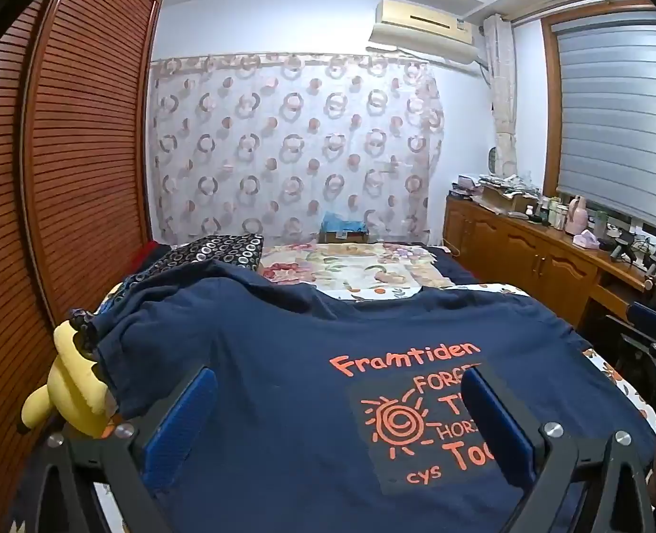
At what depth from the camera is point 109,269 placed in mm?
858

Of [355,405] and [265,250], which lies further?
[265,250]

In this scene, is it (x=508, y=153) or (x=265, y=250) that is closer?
(x=265, y=250)

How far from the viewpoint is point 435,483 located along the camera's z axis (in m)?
0.18

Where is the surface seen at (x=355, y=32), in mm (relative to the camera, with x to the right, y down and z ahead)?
(189, -1840, 1737)

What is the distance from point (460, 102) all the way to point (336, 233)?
1.57 meters

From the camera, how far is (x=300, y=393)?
0.917ft

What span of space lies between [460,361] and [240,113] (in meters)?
2.15

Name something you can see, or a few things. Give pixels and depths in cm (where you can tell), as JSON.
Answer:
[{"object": "yellow plush toy", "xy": [71, 385]}, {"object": "floral quilt", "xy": [357, 262], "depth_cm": 140.4}, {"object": "dark patterned cloth", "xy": [219, 249], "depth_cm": 44.9}, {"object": "navy T-shirt", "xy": [265, 394], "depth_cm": 26.8}, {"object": "slatted wooden wardrobe", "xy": [57, 158]}]

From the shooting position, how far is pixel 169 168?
6.303 ft

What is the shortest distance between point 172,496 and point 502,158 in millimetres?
2482

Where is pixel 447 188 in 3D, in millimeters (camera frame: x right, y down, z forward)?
(1017, -676, 2293)

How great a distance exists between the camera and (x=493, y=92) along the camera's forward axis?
5.864 ft

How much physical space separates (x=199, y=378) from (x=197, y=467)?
0.16 metres

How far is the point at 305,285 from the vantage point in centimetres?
43.4

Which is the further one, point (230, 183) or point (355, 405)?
point (230, 183)

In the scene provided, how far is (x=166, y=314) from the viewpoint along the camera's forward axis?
26.9cm

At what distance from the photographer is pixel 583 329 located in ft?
3.34
